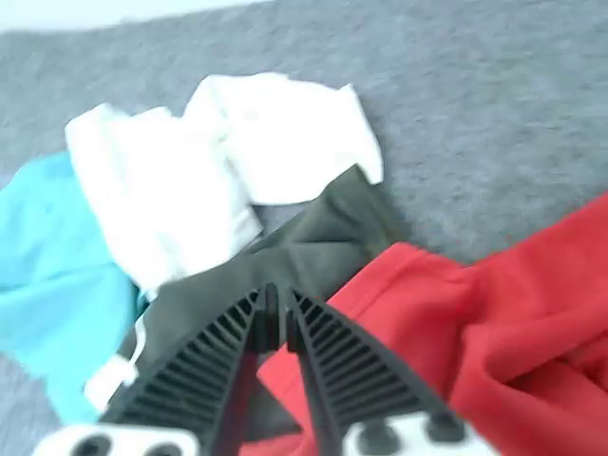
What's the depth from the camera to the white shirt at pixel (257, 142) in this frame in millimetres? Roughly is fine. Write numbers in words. Two hundred ninety-eight millimetres.
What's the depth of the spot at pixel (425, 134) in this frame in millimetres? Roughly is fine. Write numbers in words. Two hundred eighty millimetres.
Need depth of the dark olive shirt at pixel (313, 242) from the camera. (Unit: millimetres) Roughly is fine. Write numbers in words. Two hundred forty-two millimetres.
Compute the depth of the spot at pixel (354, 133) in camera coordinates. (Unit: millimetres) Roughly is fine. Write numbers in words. Two hundred eighty-three millimetres.
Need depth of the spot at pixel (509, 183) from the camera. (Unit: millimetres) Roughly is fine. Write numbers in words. Two hundred fifty-five millimetres.
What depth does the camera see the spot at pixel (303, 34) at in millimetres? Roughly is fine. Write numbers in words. Three hundred seventy-two millimetres.
